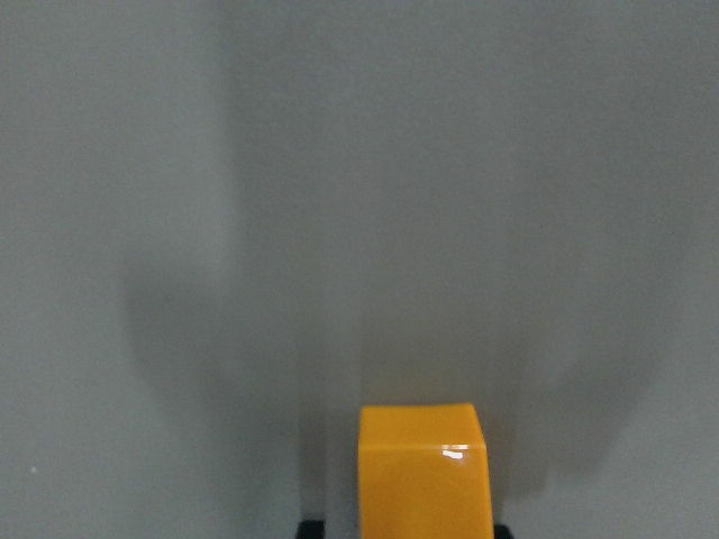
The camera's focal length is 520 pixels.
Estimate the distance from the camera to the spot at pixel (169, 268). [inches] Round it.
5
Judge whether the spot at pixel (649, 483) lies more than 10 inches away from the camera.
no
If I'm looking through this camera, how far away is the spot at pixel (41, 193), in inches? Round it.
5
